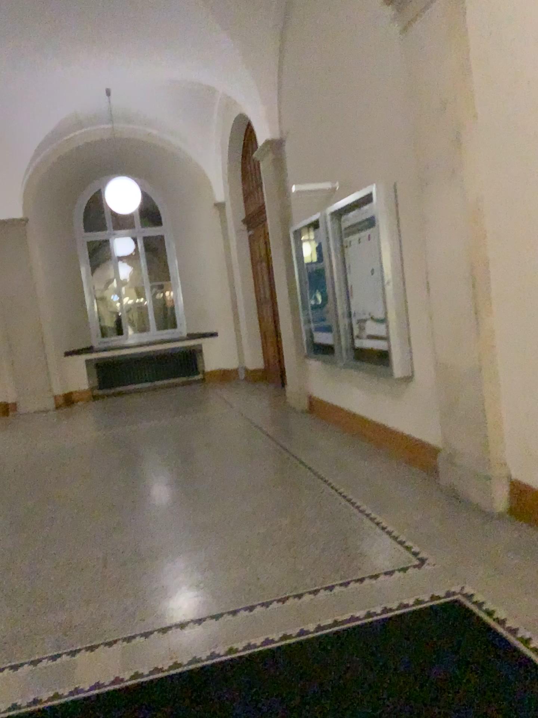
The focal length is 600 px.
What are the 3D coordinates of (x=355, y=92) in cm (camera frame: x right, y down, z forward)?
(71, -208, 480)

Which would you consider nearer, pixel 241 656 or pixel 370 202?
pixel 241 656

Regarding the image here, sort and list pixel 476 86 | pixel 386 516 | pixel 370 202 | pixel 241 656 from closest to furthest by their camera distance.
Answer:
pixel 241 656 → pixel 476 86 → pixel 386 516 → pixel 370 202

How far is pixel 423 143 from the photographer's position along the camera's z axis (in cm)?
374

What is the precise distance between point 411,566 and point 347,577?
344mm

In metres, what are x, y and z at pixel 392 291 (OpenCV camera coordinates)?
(0.98, -0.47, 4.70)

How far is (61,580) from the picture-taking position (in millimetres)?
3430

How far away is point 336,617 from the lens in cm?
270

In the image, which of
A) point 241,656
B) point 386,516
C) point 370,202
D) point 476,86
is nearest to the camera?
point 241,656

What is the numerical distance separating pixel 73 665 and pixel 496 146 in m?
3.29

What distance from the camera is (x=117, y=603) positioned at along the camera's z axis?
3.09m

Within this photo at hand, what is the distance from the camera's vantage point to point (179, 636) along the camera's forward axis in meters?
2.69

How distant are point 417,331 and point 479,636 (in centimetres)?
245

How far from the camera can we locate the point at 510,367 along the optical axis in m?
3.42

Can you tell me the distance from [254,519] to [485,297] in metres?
2.07

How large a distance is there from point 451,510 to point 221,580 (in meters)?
1.55

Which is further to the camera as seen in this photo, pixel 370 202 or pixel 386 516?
pixel 370 202

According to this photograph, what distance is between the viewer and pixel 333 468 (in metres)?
4.98

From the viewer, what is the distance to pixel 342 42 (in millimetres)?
4969

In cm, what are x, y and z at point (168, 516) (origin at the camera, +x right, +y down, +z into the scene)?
(-72, 119, 429)

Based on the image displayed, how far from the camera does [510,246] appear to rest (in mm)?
3268

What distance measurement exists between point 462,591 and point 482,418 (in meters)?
1.18
